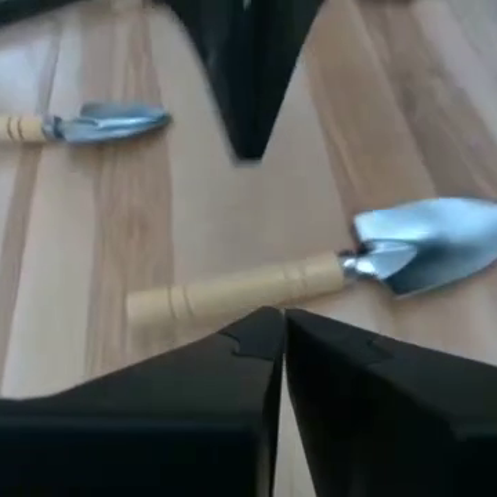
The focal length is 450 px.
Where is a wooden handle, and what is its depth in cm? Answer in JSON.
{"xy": [272, 285], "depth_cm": 20.1}
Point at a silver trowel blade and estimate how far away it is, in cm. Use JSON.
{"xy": [463, 232], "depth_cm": 19.3}
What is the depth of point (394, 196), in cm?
21.3
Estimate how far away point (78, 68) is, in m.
0.332
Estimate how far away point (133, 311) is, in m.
0.217
